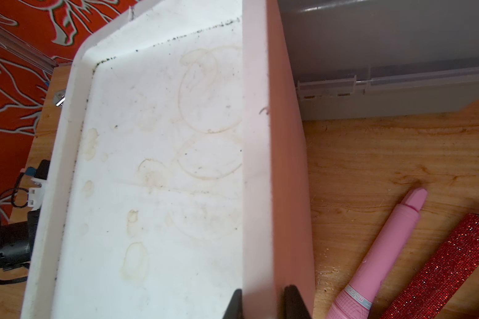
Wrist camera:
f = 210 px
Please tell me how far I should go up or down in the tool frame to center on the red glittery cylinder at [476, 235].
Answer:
Down: 0.085 m
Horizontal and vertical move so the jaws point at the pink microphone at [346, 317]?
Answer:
Right: 0.104 m, then down: 0.188 m
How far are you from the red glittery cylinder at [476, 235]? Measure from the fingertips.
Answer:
0.309 m
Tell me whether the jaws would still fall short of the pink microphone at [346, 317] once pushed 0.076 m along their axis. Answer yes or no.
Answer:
Yes
